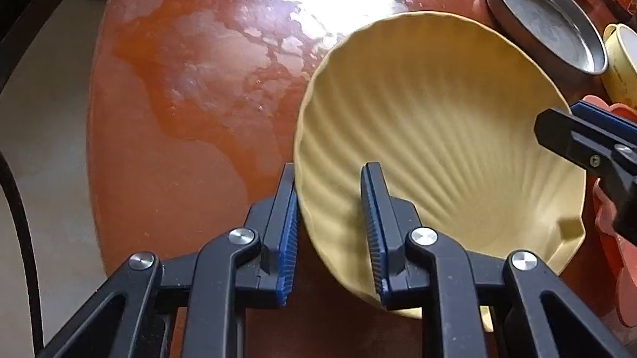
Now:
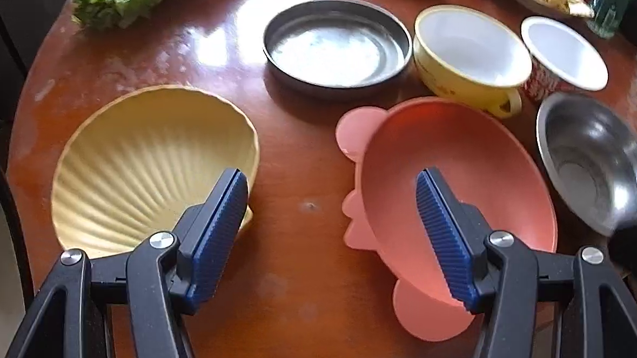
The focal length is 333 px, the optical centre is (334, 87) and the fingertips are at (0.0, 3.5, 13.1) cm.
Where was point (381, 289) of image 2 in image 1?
[597, 275]
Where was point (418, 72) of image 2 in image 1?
[608, 77]
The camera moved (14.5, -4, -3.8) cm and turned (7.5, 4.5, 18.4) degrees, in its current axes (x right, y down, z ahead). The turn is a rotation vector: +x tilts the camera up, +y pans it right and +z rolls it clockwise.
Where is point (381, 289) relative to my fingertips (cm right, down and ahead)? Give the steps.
Same point in image 1: (597, 275)
Lens distortion: too large to triangulate
Depth by eye ≈ 17.0 cm
Right of the camera ≈ 2.8 cm
Down from the camera ≈ 12.0 cm
From the fingertips = (right, down, depth) - fingertips = (2.8, 12.0, 17.0) - (0.0, 3.5, 13.1) = (2.8, 8.5, 3.9) cm
Between the fingers? no
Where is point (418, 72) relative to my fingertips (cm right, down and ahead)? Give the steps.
Same point in image 1: (608, 77)
Lens distortion: too large to triangulate
Depth by eye ≈ 28.3 cm
Right of the camera ≈ 7.3 cm
Down from the camera ≈ -1.4 cm
From the fingertips = (right, down, depth) - fingertips = (7.3, -1.4, 28.3) - (0.0, 3.5, 13.1) = (7.3, -4.9, 15.2) cm
Between the fingers? no
